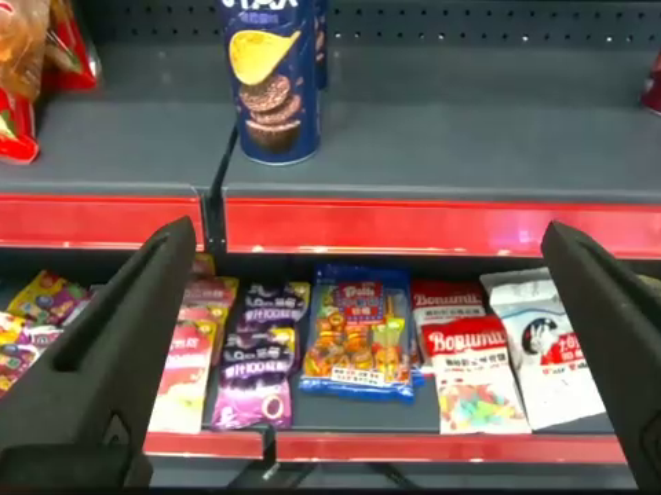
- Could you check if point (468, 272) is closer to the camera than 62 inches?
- Yes
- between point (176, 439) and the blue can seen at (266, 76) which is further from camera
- I'd go with point (176, 439).
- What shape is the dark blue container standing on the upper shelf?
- A tall cylinder
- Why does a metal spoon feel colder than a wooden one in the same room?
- Metal conducts heat away from your hand faster than wood does.
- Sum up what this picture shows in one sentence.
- A gripper with dark fingers faces grey and red store shelves stocked with colorful packaged snacks.
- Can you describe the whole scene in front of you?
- I see store shelves with red front edges, viewed between two dark gripper fingers. The upper shelf is mostly empty, with a dark blue canister near the middle and some red packages at the left. The lower shelf holds a row of colorful snack or candy bags.
